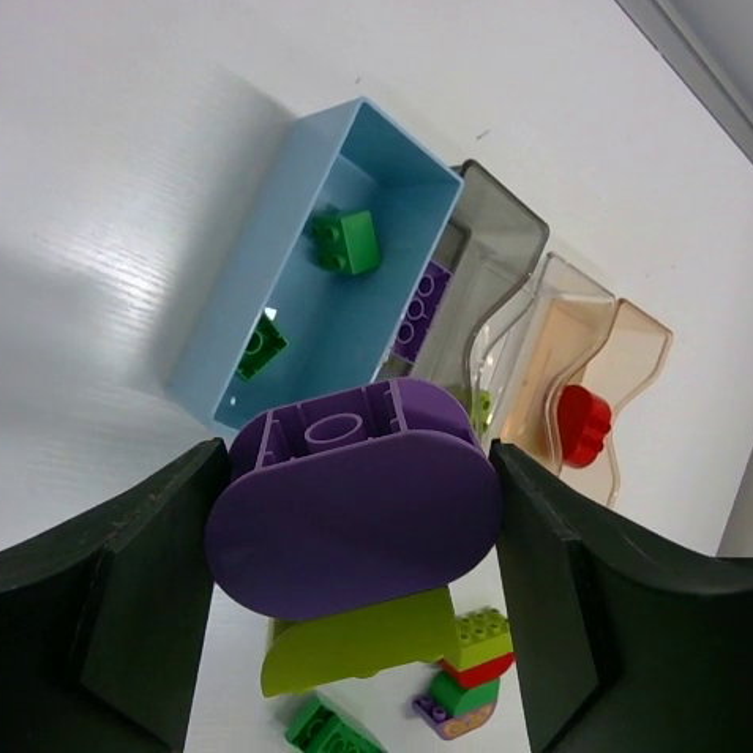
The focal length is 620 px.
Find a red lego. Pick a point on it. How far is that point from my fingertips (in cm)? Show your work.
Where the fingertips would meet: at (358, 452), depth ≈ 14.9 cm
Red lego: at (584, 423), depth ≈ 47.8 cm
Ahead = object depth - fingertip depth = 47.8 - 14.9 = 32.9 cm
Right of the fingertips ≈ 16.0 cm
Down from the fingertips ≈ 1.9 cm
Distance = √(ahead² + right² + down²) = √(32.9² + 16.0² + 1.9²) = 36.6 cm
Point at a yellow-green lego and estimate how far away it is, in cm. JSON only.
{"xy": [365, 643], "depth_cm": 13.7}
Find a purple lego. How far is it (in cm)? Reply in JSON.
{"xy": [427, 307], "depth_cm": 39.3}
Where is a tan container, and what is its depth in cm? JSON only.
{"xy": [632, 382], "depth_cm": 50.7}
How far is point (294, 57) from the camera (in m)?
0.332
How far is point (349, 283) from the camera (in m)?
0.362
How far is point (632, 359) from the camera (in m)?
0.511
